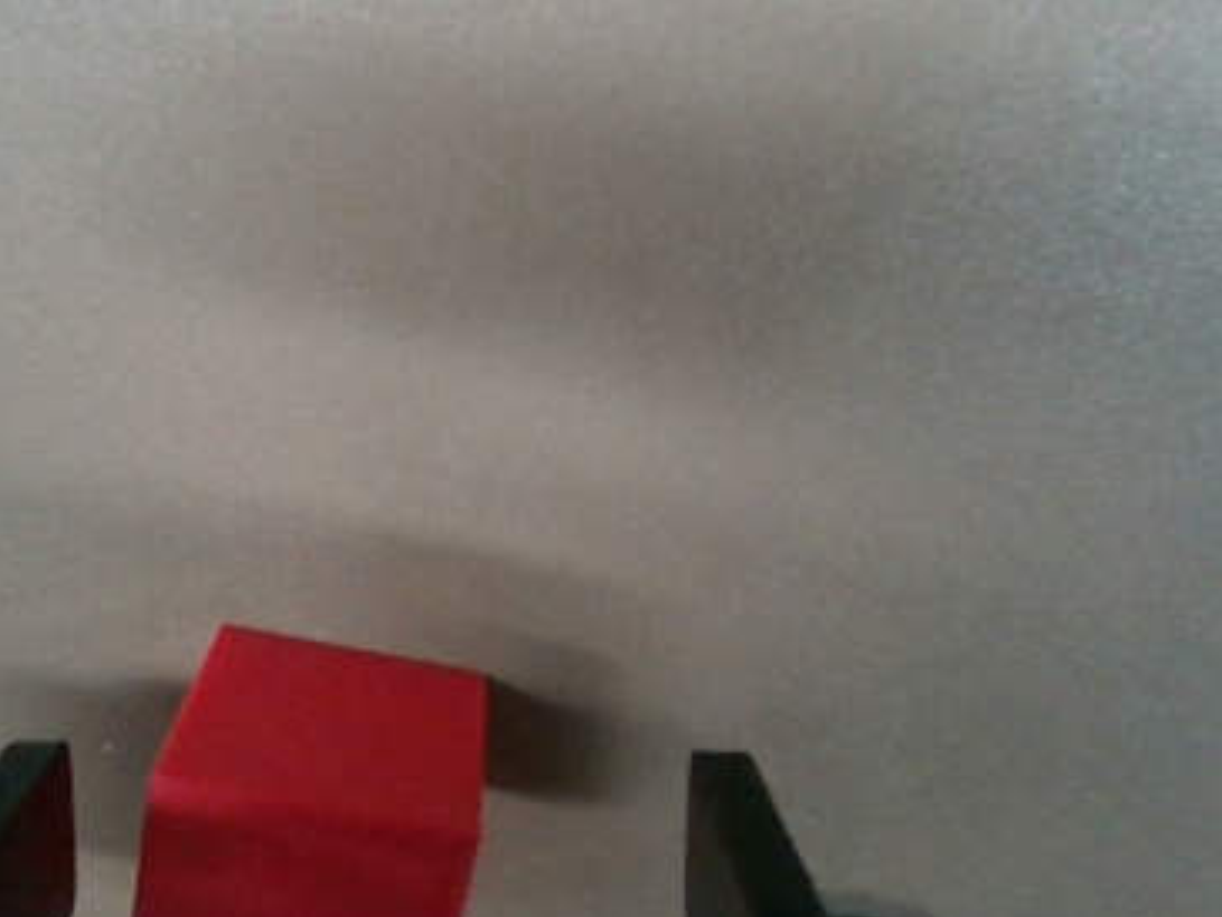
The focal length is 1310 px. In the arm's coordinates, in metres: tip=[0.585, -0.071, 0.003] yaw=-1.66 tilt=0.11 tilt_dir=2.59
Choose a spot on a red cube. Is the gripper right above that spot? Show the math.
Red cube: pixel (300, 858)
Where the gripper would land: (378, 852)
Error right in the picture ≈ -0.004 m
Error up in the picture ≈ 0.016 m
Picture right, in the arm's axes = (cos(yaw), sin(yaw)) = (cos(-1.66), sin(-1.66)) = (-0.089, -0.996)
Picture up, in the arm's axes = (-sin(yaw), cos(yaw)) = (0.996, -0.089)
Move = error right × picture right + error up × picture up = -0.004 × (-0.089, -0.996) + 0.016 × (0.996, -0.089) = (0.016, 0.003) m
Goal = tip + move = (0.585, -0.071) + (0.016, 0.003) = (0.601, -0.068) m
Length of the move = √(0.016² + 0.003²) = 0.016 m
Lined up (within 0.02 m)? 0.016 < 0.02, so yes
